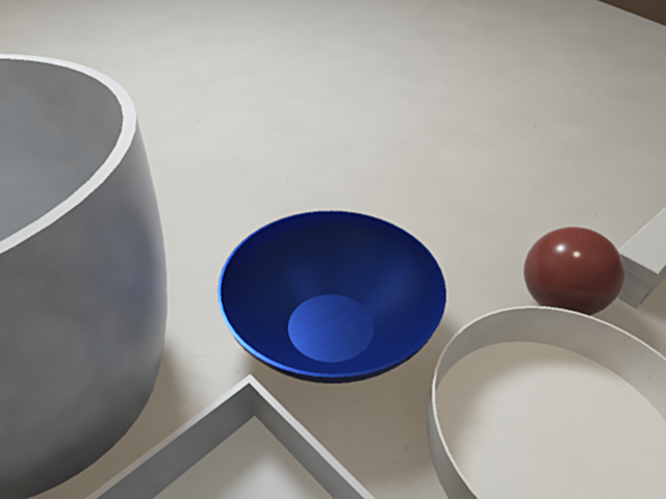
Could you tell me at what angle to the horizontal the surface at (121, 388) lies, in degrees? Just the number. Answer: 79
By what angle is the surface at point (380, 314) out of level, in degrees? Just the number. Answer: 35
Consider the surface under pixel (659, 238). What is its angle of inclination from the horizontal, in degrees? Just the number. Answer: 0
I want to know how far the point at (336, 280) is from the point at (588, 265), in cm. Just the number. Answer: 15.1
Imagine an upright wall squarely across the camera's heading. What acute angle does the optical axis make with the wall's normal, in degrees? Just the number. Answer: 42
